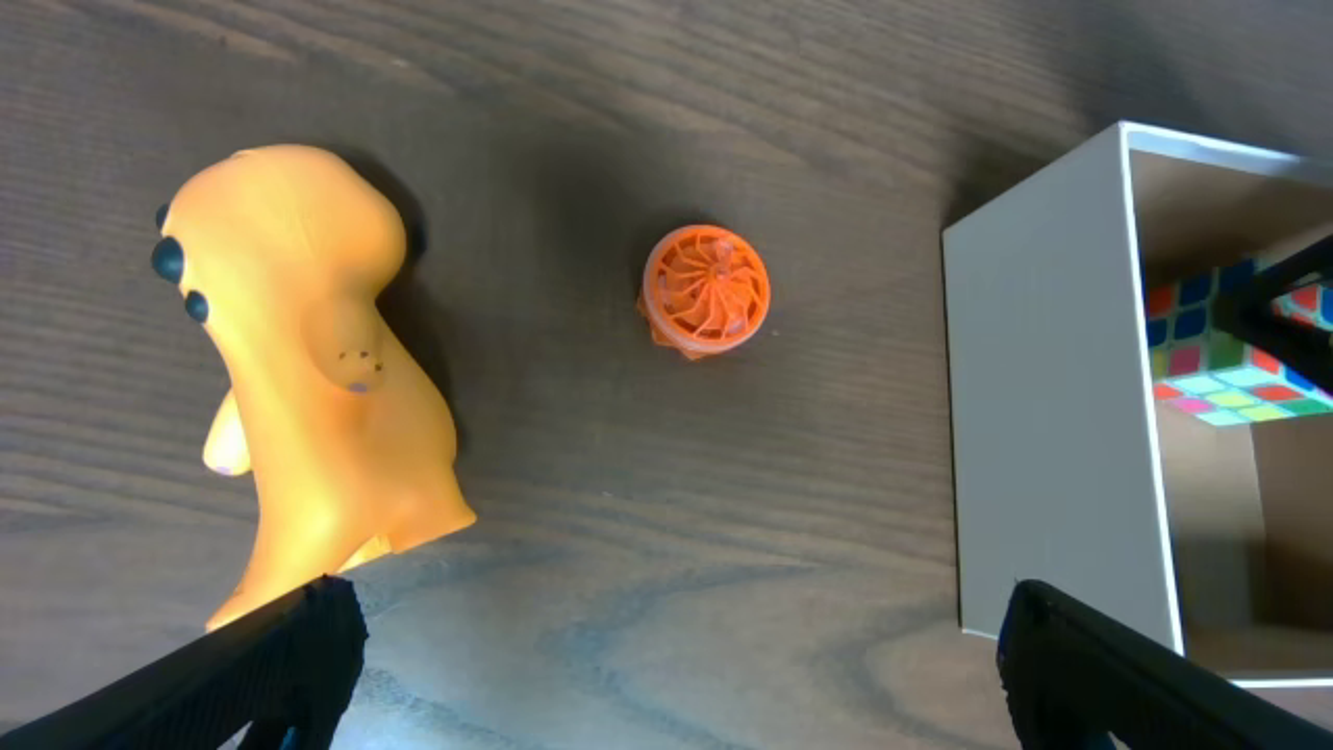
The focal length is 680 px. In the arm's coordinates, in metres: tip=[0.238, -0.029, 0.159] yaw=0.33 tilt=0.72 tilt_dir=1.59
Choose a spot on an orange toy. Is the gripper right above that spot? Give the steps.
Orange toy: at (705, 278)
Where the gripper would land: (550, 561)
Offset right in the picture ~ 0.052 m
Offset up in the picture ~ 0.108 m
Picture right, in the arm's axes = (cos(yaw), sin(yaw)) = (cos(0.33), sin(0.33)) = (0.946, 0.324)
Picture up, in the arm's axes = (-sin(yaw), cos(yaw)) = (-0.324, 0.946)
Move = offset right * picture right + offset up * picture up = 0.052 * (0.946, 0.324) + 0.108 * (-0.324, 0.946) = (0.014, 0.119) m
New position = tip + move = (0.238, -0.029) + (0.014, 0.119) = (0.252, 0.090) m
Length of the move = sqrt(0.014**2 + 0.119**2) = 0.120 m
Lined up (within 0.02 m)? 0.120 >= 0.02, so no
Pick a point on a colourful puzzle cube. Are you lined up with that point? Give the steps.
Colourful puzzle cube: at (1219, 378)
Where the gripper would land: (550, 561)
Offset right in the picture ~ 0.285 m
Offset up in the picture ~ 0.080 m
Picture right, in the arm's axes = (cos(yaw), sin(yaw)) = (cos(0.33), sin(0.33)) = (0.946, 0.324)
Picture up, in the arm's axes = (-sin(yaw), cos(yaw)) = (-0.324, 0.946)
Move = offset right * picture right + offset up * picture up = 0.285 * (0.946, 0.324) + 0.080 * (-0.324, 0.946) = (0.244, 0.168) m
New position = tip + move = (0.238, -0.029) + (0.244, 0.168) = (0.482, 0.139) m
Length of the move = sqrt(0.244**2 + 0.168**2) = 0.296 m
Lined up (within 0.02 m)? 0.296 >= 0.02, so no
